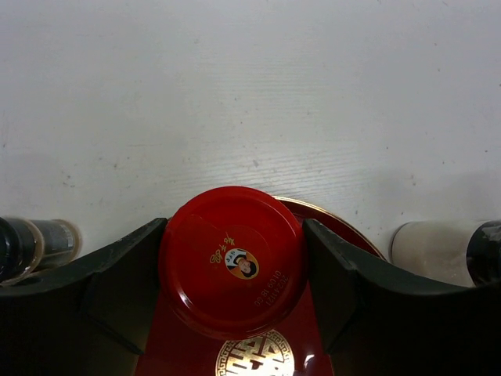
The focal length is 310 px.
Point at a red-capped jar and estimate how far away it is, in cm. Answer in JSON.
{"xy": [232, 262], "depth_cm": 12.5}
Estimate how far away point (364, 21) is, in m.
0.339
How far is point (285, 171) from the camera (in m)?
0.300
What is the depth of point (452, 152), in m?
0.339
